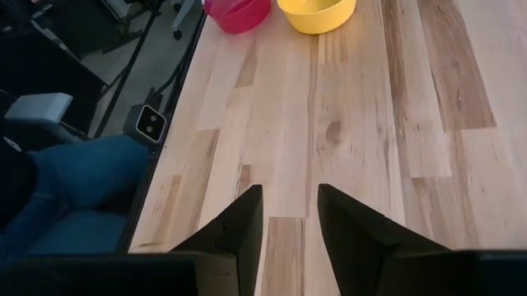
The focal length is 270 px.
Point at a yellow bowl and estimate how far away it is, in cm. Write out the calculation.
Pixel: (315, 16)
Edges: (286, 17), (349, 17)
Size in the image = 349 - 286 = 63 px
True size ≈ 8.9 cm
Distance from the camera = focal length · true size / size in the image = 270 · 8.9 / 63 = 38.1 cm
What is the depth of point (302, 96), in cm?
35.5
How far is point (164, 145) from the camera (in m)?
0.402
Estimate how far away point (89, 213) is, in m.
0.733
